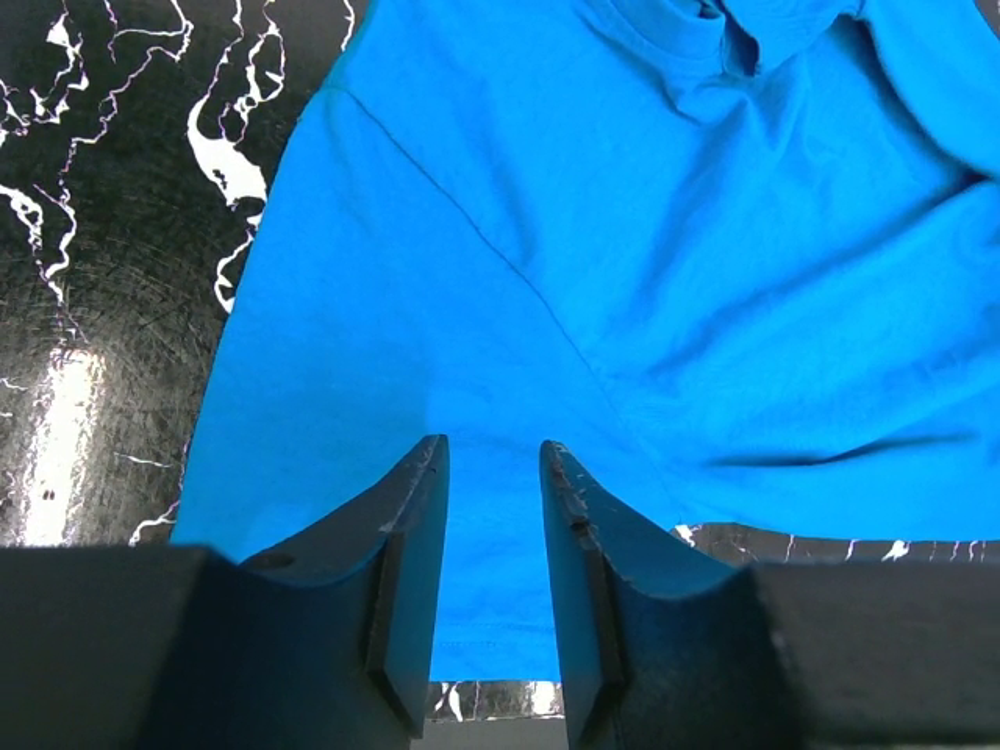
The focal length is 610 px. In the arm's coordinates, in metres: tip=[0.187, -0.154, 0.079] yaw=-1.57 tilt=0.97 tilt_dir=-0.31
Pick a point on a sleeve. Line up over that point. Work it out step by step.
Sleeve: pixel (383, 328)
Going straight down, the gripper lands at: (417, 442)
Error right in the picture ≈ -0.013 m
Error up in the picture ≈ 0.039 m
Picture right, in the arm's axes = (cos(yaw), sin(yaw)) = (cos(-1.57), sin(-1.57)) = (0.001, -1.000)
Picture up, in the arm's axes = (-sin(yaw), cos(yaw)) = (1.000, 0.001)
Move = error right · picture right + error up · picture up = -0.013 · (0.001, -1.000) + 0.039 · (1.000, 0.001) = (0.039, 0.013) m
New position = tip + move = (0.187, -0.154) + (0.039, 0.013) = (0.226, -0.141) m
Distance to move = √(0.039² + 0.013²) = 0.041 m
Lined up already (within 0.02 m)? 0.041 ≥ 0.02, so no
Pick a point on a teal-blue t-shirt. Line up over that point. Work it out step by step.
Teal-blue t-shirt: pixel (678, 241)
Going straight down, the gripper lands at: (417, 442)
Error right in the picture ≈ 0.107 m
Error up in the picture ≈ 0.082 m
Picture right, in the arm's axes = (cos(yaw), sin(yaw)) = (cos(-1.57), sin(-1.57)) = (0.001, -1.000)
Picture up, in the arm's axes = (-sin(yaw), cos(yaw)) = (1.000, 0.001)
Move = error right · picture right + error up · picture up = 0.107 · (0.001, -1.000) + 0.082 · (1.000, 0.001) = (0.082, -0.107) m
New position = tip + move = (0.187, -0.154) + (0.082, -0.107) = (0.269, -0.261) m
Distance to move = √(0.082² + (-0.107)²) = 0.135 m
Lined up already (within 0.02 m)? 0.135 ≥ 0.02, so no
